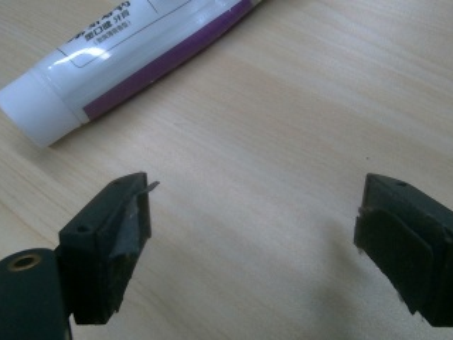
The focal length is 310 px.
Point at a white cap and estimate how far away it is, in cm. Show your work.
Location: (27, 99)
Opposite edges: (18, 126), (56, 93)
Apparent span = √((56 − 18)² + (126 − 93)²) = 50 px
Physical span ≈ 1.9 cm
Distance from the camera = focal length × physical span / apparent span = 310 × 1.9 / 50 = 11.8 cm
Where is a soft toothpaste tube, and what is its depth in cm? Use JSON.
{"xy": [150, 34], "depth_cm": 13.5}
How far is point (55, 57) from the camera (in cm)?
12.3
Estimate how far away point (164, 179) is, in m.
0.132
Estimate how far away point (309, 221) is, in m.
0.122
